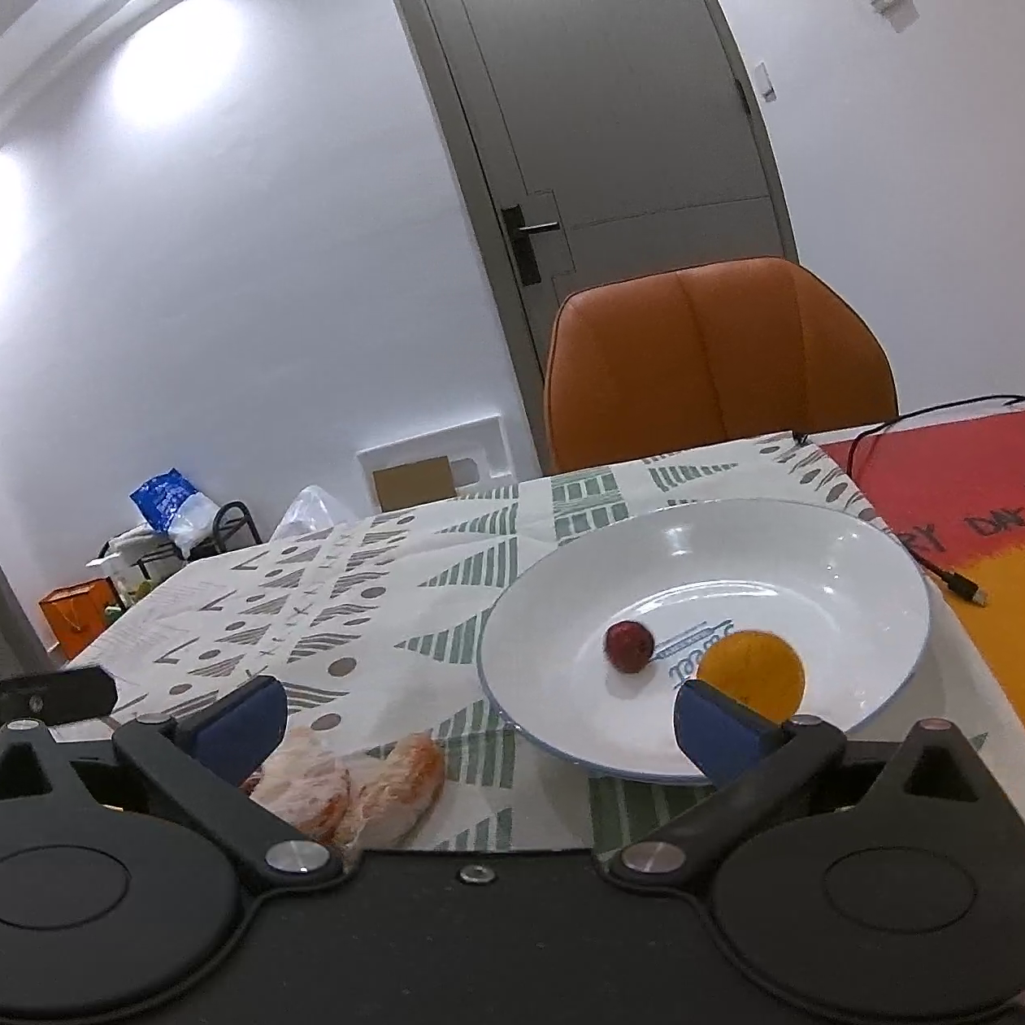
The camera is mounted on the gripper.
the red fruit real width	2.5 centimetres
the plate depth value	27.4 centimetres
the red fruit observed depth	26.9 centimetres
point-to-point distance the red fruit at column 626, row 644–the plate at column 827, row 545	12.0 centimetres
